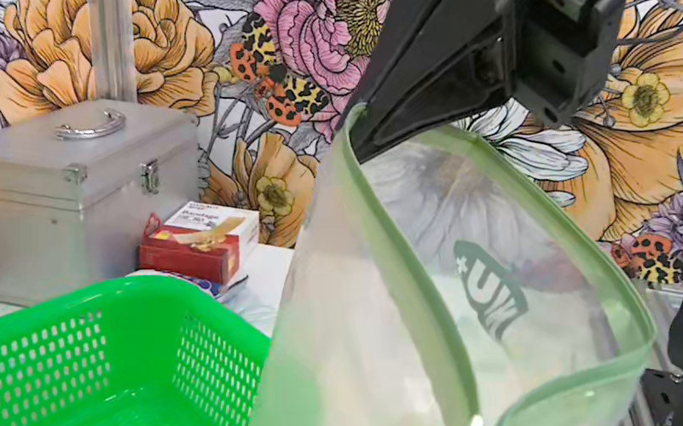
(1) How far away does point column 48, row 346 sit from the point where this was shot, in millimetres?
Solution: Approximately 512 millimetres
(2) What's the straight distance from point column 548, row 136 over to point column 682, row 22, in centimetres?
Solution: Approximately 21.3 centimetres
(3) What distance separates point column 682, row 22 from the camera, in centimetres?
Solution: Approximately 66.6 centimetres
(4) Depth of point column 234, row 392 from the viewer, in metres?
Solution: Approximately 0.519 metres
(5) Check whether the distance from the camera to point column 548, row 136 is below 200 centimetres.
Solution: Yes
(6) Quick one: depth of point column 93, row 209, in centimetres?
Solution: Approximately 65.5 centimetres
